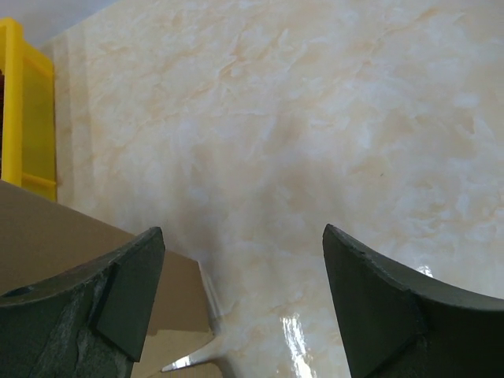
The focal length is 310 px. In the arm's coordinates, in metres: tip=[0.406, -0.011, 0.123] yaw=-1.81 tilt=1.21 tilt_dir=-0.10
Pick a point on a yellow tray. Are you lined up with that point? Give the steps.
Yellow tray: pixel (28, 155)
Going straight down, the gripper lands at: (290, 256)
Gap right in the picture ≈ -0.259 m
Gap up in the picture ≈ 0.105 m
Picture right, in the arm's axes = (cos(yaw), sin(yaw)) = (cos(-1.81), sin(-1.81)) = (-0.237, -0.972)
Picture up, in the arm's axes = (-sin(yaw), cos(yaw)) = (0.972, -0.237)
Move = gap right × picture right + gap up × picture up = -0.259 × (-0.237, -0.972) + 0.105 × (0.972, -0.237) = (0.163, 0.227) m
New position = tip + move = (0.406, -0.011) + (0.163, 0.227) = (0.569, 0.216) m
Length of the move = √(0.163² + 0.227²) = 0.279 m
Lined up (within 0.02 m)? 0.279 ≥ 0.02, so no
